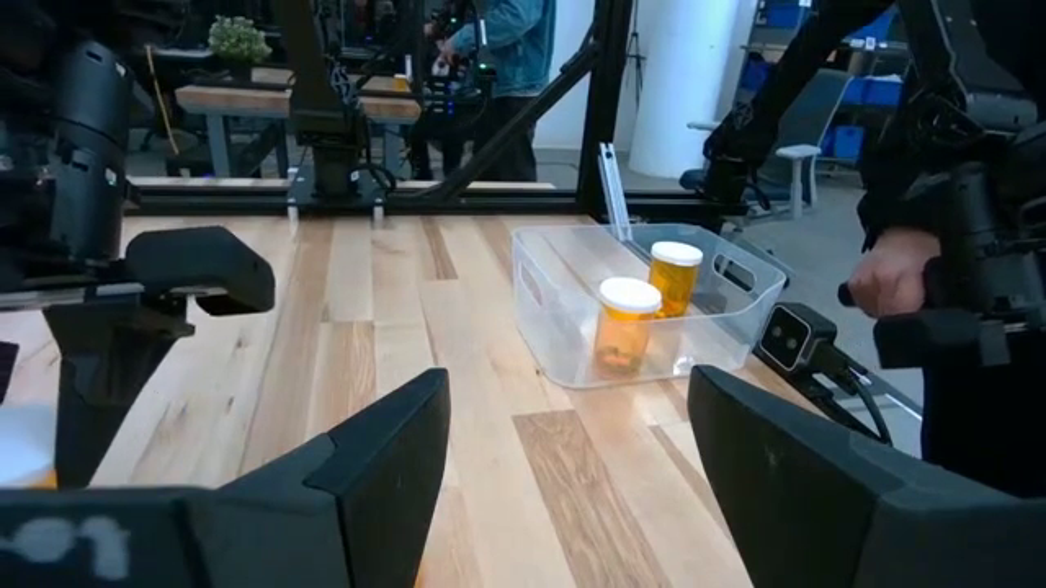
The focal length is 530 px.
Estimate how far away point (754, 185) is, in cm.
89.9
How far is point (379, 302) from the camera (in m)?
0.500
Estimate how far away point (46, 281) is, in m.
0.212
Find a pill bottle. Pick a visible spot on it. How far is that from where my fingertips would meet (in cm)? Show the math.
Where the fingertips would meet: at (576, 391), depth ~ 11.0 cm
Pill bottle: at (630, 299), depth ~ 38.6 cm
Forward = object depth - fingertip depth = 38.6 - 11.0 = 27.6 cm
Right of the fingertips ~ 6.5 cm
Down from the fingertips ~ -1.9 cm
Distance = sqrt(forward**2 + right**2 + down**2) = sqrt(27.6**2 + 6.5**2 + (-1.9)**2) = 28.4 cm
